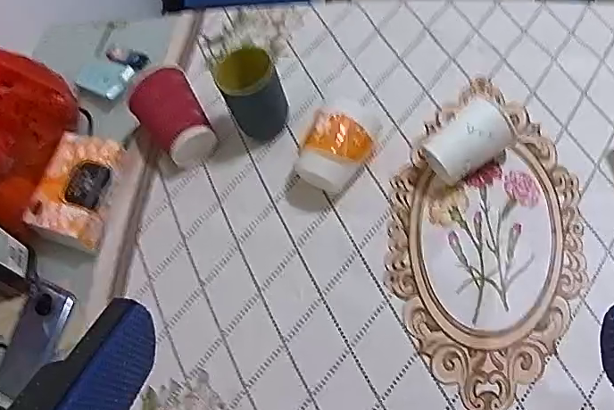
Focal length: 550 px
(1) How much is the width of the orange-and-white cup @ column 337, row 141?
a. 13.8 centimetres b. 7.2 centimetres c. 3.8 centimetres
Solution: b.
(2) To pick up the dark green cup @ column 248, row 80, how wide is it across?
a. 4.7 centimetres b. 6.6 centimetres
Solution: b.
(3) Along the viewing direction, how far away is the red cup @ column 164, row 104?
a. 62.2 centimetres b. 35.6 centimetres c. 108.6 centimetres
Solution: a.
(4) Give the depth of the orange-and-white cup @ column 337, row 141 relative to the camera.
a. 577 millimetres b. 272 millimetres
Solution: a.
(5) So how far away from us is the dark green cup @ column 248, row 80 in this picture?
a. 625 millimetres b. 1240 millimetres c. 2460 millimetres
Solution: a.
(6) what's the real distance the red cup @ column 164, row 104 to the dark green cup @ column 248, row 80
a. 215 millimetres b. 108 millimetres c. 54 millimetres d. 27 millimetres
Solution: b.
